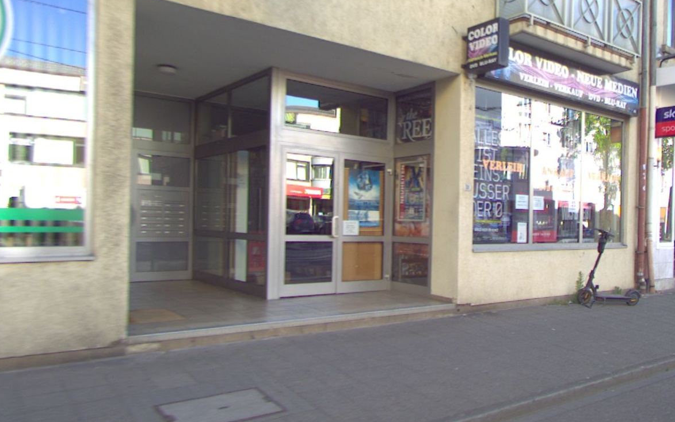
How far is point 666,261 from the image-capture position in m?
10.7

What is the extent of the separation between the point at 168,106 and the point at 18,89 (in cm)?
473

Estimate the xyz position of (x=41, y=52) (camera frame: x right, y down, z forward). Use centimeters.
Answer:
(-268, -139, 558)

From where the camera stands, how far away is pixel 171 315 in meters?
6.44

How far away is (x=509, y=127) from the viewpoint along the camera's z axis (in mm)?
8856

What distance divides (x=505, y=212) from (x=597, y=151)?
313 centimetres

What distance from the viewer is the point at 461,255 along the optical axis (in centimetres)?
766

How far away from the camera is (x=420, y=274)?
9.23 meters

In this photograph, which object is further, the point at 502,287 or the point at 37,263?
the point at 502,287

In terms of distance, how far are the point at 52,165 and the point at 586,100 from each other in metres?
7.68

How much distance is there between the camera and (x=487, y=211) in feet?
27.9

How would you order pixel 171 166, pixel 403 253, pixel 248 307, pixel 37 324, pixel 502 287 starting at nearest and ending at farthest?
1. pixel 37 324
2. pixel 248 307
3. pixel 502 287
4. pixel 403 253
5. pixel 171 166

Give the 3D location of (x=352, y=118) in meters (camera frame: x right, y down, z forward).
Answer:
(0.31, -1.76, 11.44)

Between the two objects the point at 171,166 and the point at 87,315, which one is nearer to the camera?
the point at 87,315

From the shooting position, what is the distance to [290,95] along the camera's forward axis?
31.2 feet

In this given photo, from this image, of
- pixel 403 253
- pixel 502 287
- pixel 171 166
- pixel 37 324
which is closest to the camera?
pixel 37 324

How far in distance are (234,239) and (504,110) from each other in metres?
5.12

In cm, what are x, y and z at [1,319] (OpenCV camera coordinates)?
(-267, 84, 491)

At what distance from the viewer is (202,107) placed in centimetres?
1031

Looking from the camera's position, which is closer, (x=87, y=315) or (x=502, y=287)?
(x=87, y=315)

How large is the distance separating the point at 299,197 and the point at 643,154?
6.85 m

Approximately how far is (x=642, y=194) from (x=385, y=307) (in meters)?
6.02

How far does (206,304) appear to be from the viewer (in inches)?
287
